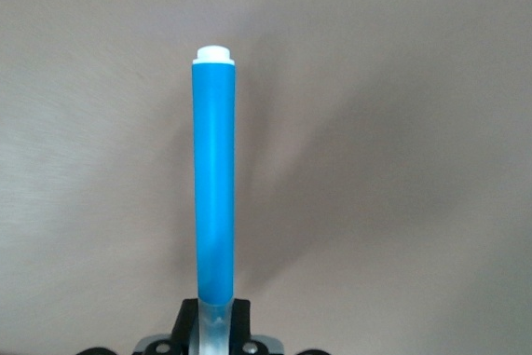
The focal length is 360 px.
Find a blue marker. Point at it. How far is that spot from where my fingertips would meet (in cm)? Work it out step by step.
Where the fingertips would meet: at (218, 322), depth ≈ 16.4 cm
Blue marker: at (213, 68), depth ≈ 11.6 cm
Forward = object depth − fingertip depth = 11.6 − 16.4 = -4.8 cm
Right of the fingertips ≈ 0.2 cm
Down from the fingertips ≈ -10.0 cm
Straight-line distance = √(forward² + right² + down²) = √((-4.8)² + 0.2² + (-10.0)²) = 11.1 cm
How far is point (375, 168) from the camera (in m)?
0.20
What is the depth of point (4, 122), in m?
0.17
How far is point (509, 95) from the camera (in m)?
0.20
